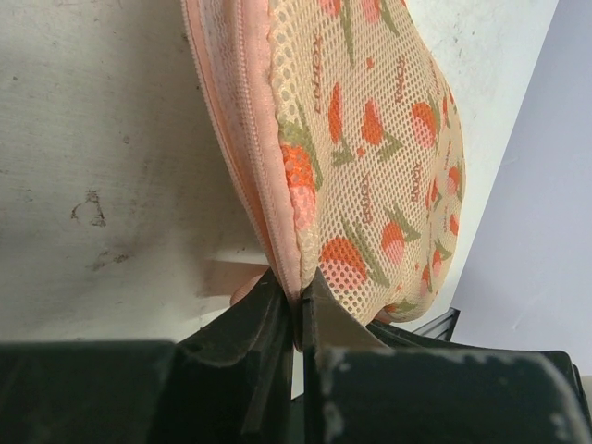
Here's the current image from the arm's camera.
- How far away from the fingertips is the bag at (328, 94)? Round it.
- 0.07 meters
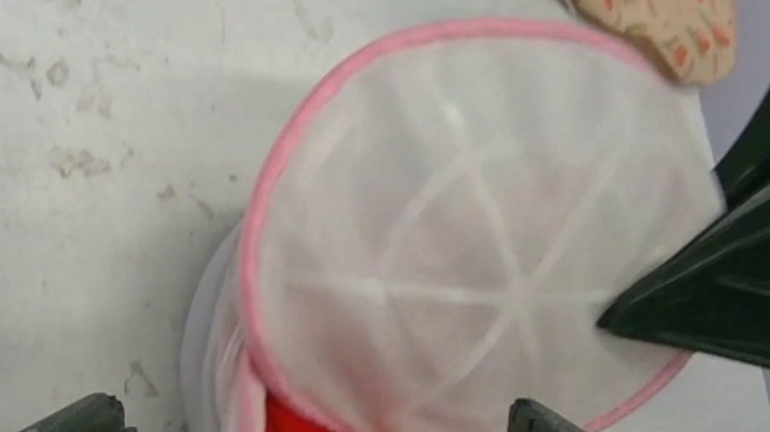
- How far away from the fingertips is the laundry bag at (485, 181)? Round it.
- 0.09 meters
